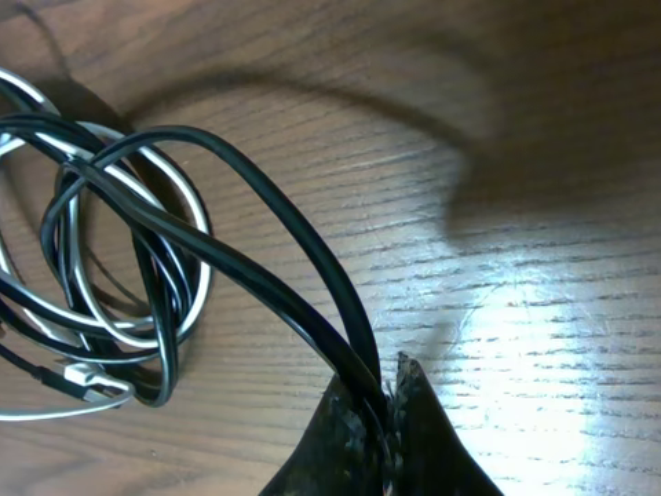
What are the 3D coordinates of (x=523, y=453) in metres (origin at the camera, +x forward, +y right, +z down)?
(0.137, 0.062, 0.066)

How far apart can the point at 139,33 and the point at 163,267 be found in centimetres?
7.7

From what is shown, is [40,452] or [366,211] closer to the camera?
[366,211]

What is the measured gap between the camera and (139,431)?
0.740 ft

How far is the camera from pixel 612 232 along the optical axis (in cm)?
10.6

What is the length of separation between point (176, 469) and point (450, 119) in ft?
0.680

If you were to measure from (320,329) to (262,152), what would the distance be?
0.244ft

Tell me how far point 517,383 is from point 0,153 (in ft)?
0.672

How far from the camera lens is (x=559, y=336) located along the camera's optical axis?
12.0cm

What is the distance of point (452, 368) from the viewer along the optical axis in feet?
0.453

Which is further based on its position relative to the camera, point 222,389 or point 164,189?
point 222,389

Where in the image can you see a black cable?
(277, 234)

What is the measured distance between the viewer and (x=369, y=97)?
121 mm

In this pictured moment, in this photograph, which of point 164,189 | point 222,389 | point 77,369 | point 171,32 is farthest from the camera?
point 77,369

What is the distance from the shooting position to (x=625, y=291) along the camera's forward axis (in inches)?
4.28

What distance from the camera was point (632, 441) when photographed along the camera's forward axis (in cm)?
12.1

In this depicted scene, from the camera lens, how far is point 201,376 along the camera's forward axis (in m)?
0.191

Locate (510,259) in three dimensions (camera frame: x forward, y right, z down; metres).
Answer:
(0.119, 0.049, 0.003)
